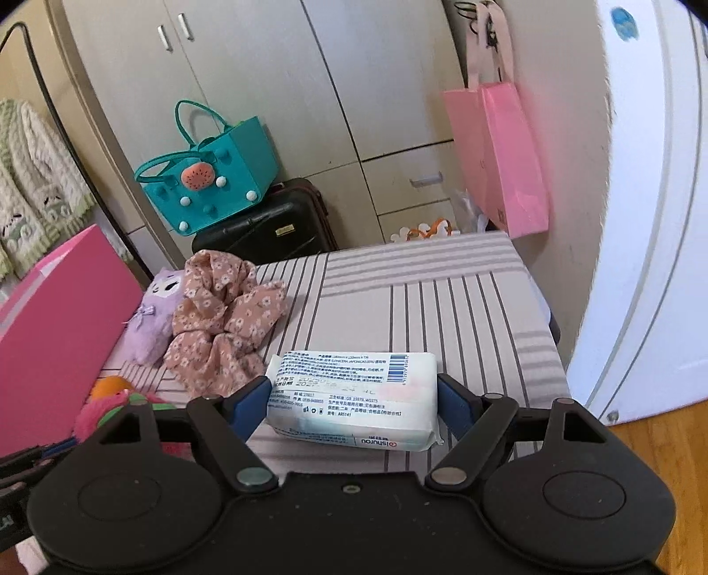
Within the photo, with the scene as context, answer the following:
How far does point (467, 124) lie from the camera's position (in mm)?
576

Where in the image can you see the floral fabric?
(221,318)

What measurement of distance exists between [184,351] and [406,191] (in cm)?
88.5

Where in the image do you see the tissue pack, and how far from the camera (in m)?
[354, 398], 0.130 m

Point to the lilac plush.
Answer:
(153, 314)

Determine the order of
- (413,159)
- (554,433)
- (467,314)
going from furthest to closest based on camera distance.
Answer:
(413,159) → (467,314) → (554,433)

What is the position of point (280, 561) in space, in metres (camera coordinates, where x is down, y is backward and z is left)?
(0.037, -0.036, 0.010)

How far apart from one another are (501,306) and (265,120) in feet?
2.82

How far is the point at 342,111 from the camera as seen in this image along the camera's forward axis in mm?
783

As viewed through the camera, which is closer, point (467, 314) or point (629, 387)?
point (467, 314)

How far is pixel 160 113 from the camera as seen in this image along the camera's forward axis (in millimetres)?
738

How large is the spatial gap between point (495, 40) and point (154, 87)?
2.936 ft

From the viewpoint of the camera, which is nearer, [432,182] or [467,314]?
[467,314]

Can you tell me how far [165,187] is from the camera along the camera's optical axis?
0.71 metres

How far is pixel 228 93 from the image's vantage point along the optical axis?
725 millimetres

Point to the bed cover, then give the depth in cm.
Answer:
(443, 300), 20.8 cm

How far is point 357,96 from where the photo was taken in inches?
29.64

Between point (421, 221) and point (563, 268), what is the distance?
2.000 ft

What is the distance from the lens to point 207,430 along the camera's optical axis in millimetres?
71

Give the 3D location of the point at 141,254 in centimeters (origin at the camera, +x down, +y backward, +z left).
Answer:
(-22.7, -119.7, 89.2)

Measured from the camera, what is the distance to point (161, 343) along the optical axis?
9.39 inches

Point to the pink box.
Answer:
(62,336)
